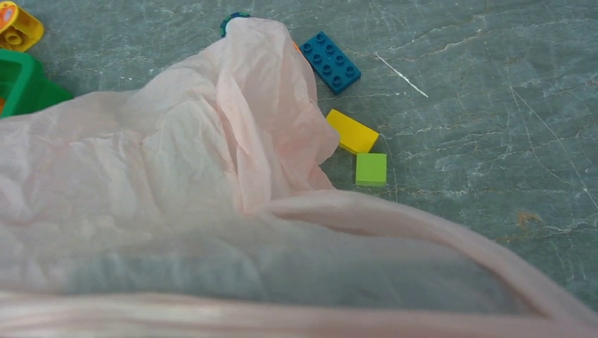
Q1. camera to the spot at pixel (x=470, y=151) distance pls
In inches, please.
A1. 10.7 inches

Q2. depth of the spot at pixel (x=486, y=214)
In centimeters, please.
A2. 25.8 centimeters

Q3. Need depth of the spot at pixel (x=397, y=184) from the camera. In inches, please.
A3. 10.8 inches

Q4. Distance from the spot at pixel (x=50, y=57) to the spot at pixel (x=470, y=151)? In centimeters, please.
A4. 48.0 centimeters

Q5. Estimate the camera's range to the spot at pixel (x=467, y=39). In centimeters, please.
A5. 29.6 centimeters

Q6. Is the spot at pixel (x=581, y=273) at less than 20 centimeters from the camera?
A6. no

